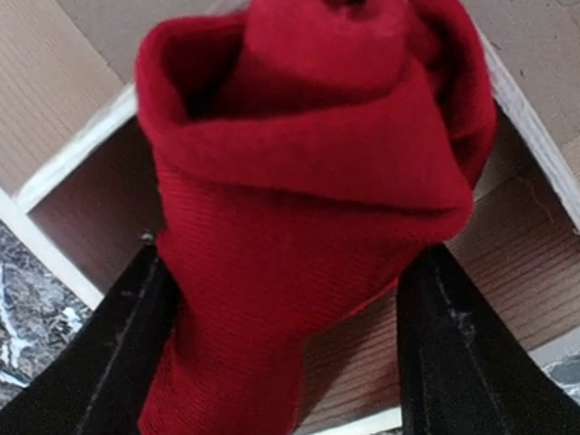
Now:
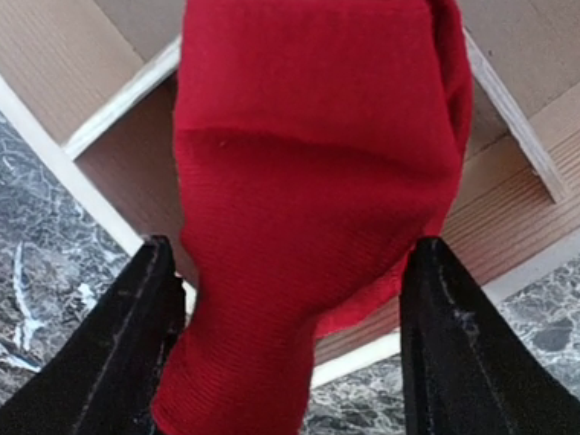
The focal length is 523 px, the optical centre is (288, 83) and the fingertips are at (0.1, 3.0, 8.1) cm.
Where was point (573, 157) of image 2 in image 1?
out of view
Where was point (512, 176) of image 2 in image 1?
[542, 220]
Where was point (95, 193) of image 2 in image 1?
[53, 249]
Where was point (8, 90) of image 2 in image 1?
out of view
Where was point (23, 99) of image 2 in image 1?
out of view
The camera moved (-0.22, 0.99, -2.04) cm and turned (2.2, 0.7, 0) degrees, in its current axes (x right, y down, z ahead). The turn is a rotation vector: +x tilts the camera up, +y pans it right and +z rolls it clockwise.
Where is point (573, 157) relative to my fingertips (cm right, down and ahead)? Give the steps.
Match in image 1: out of view, so can't triangulate
Estimated depth ≈ 10.5 cm
Right of the camera ≈ 6.4 cm
Down from the camera ≈ 1.7 cm
Offset = (right, down, depth) - fingertips = (6.4, 1.7, 10.5) - (0.1, 3.0, 8.1) = (6.3, -1.3, 2.4) cm
If I closed now, would that point be between the fingertips? no
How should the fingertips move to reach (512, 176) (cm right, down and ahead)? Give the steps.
Match in image 1: (542, 220)
Lens distortion: too large to triangulate
Estimated depth ≈ 11.7 cm
Right of the camera ≈ 5.4 cm
Down from the camera ≈ 2.2 cm
Offset = (right, down, depth) - fingertips = (5.4, 2.2, 11.7) - (0.1, 3.0, 8.1) = (5.3, -0.8, 3.6) cm
If I closed now, would that point be between the fingertips? no
